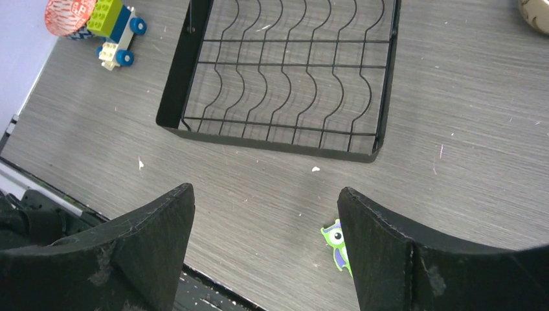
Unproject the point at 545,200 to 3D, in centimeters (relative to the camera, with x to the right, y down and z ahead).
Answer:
(29.6, 4.5, 29.9)

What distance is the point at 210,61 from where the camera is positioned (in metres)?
0.432

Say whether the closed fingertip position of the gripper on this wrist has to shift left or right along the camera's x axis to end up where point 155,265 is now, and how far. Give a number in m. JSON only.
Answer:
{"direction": "left", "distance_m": 0.038}

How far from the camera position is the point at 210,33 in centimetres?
44.1

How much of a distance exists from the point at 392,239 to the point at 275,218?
0.972ft

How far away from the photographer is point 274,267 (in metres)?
0.361

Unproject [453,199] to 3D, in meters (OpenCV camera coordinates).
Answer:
(0.212, 0.047, 0.322)

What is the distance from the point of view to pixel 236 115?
41.3 cm

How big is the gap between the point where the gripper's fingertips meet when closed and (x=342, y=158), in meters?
0.216

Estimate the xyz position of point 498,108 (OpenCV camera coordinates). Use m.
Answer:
(0.271, -0.060, 0.329)

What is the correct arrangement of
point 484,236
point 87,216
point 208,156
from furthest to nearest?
1. point 87,216
2. point 208,156
3. point 484,236

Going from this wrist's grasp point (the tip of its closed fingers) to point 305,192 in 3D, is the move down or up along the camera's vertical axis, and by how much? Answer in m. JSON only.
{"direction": "down", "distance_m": 0.026}

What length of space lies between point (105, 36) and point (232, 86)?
0.799 feet

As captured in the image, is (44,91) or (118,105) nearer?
(118,105)

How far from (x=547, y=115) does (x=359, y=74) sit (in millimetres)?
213

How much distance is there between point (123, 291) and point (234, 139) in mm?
280

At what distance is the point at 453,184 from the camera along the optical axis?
325 mm

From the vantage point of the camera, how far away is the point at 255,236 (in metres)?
0.376

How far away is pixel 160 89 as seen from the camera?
470mm

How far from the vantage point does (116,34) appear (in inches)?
18.56

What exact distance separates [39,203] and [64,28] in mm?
305

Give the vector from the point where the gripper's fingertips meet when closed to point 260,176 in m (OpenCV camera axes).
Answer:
(-0.012, 0.006, 0.242)

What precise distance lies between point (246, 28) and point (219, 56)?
0.198 feet

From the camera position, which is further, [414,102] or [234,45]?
[234,45]

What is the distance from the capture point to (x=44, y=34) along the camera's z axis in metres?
0.593

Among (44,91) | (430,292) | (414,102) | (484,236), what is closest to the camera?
(430,292)
